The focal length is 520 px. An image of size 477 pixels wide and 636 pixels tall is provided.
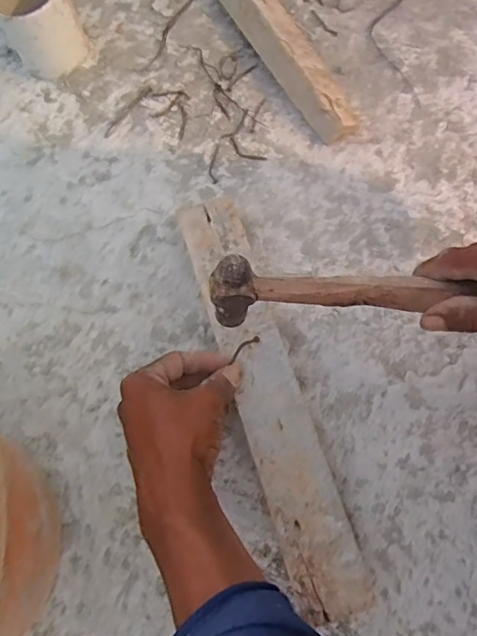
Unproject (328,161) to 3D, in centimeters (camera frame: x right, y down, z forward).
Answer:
(9.4, -16.4, 52.9)

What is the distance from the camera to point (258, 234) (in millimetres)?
504

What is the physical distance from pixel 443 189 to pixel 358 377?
214 mm

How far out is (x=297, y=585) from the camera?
0.384m

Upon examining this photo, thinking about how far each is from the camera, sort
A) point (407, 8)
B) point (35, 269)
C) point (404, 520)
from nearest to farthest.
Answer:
1. point (404, 520)
2. point (35, 269)
3. point (407, 8)

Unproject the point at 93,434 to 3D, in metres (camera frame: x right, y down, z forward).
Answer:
(-0.129, 0.104, 0.468)

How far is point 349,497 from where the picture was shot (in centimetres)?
43.5

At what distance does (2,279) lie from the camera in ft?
1.669

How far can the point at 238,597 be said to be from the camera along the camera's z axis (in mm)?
266

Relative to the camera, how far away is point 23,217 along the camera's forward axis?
1.738 ft

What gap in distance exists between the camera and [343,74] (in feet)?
1.831

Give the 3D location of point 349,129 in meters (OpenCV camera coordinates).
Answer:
(0.113, -0.193, 0.517)

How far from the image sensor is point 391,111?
54.2cm

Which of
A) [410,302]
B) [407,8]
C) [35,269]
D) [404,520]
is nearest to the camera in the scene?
[410,302]

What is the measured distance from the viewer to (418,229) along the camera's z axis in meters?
0.497

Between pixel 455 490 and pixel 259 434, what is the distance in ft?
0.565

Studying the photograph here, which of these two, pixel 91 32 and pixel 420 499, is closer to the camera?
pixel 420 499

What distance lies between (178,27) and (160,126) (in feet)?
0.447

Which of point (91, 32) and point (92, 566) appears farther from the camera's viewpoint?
point (91, 32)

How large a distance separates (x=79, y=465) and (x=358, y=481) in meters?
0.242

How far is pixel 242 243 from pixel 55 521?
0.276 meters

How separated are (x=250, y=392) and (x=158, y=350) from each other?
0.349 feet

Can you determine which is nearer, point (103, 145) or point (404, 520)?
point (404, 520)
